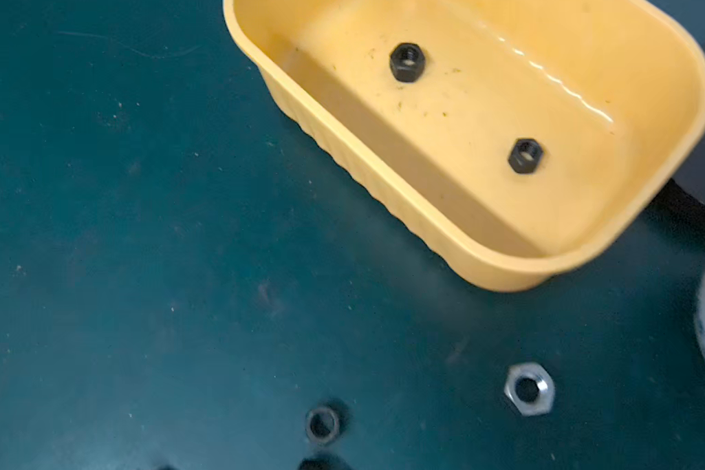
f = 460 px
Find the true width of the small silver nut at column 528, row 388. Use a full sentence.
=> For the small silver nut at column 528, row 388, the width is 1.0 inches.
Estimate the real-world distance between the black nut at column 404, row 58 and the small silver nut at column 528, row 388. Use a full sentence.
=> Taking depth into account, the black nut at column 404, row 58 and the small silver nut at column 528, row 388 are 8.6 inches apart.
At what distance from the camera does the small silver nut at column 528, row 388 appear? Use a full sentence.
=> The small silver nut at column 528, row 388 sits 10.0 inches from the camera.
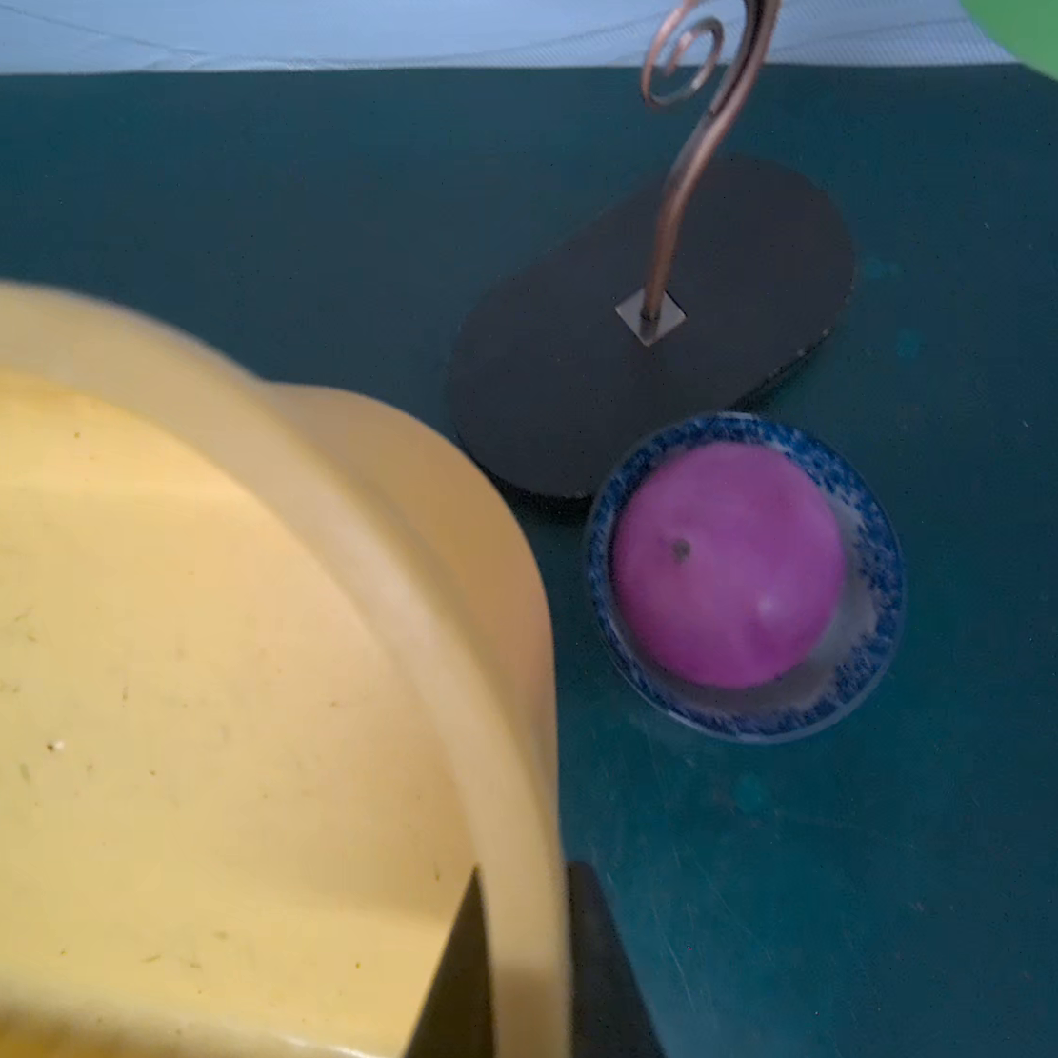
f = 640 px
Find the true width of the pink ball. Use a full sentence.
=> For the pink ball, the width is 3.2 inches.
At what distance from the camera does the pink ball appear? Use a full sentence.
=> The pink ball sits 8.7 inches from the camera.
